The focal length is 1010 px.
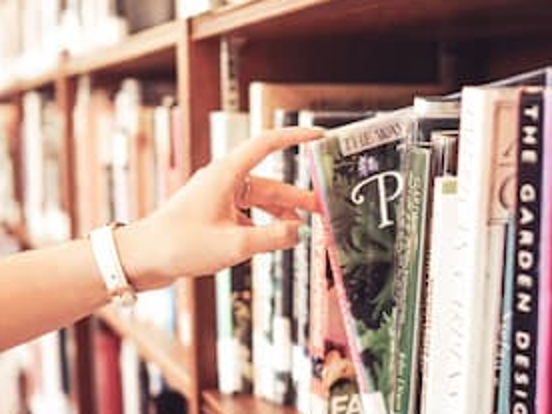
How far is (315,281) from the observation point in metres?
0.98

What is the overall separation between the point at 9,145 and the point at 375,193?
2.32 metres

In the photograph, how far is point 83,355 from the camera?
6.92 feet

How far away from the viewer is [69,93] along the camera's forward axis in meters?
2.02

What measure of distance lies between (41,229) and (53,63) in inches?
17.6

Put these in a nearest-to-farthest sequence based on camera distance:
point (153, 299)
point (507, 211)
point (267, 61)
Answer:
point (507, 211) → point (267, 61) → point (153, 299)

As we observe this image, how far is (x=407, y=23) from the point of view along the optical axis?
41.1 inches

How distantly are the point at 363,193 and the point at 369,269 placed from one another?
0.07 meters

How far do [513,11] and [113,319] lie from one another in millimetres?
1054

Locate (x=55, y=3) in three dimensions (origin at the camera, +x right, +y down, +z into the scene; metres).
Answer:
(-0.46, -0.43, 2.19)

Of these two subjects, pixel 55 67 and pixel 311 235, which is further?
pixel 55 67

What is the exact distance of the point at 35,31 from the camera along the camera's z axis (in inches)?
102

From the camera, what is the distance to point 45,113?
2450 millimetres

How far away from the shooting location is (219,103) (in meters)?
1.24

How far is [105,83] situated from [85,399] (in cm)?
64

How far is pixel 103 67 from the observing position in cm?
168

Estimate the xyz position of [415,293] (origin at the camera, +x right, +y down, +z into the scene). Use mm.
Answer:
(113, 70, 809)

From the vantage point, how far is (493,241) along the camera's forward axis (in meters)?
0.68

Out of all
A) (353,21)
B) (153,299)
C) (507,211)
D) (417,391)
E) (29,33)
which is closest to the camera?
(507,211)

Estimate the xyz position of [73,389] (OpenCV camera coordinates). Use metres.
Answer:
(-0.43, 0.39, 2.18)

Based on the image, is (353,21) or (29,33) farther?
(29,33)

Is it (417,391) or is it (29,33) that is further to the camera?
(29,33)

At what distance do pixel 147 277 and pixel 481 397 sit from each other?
0.47m
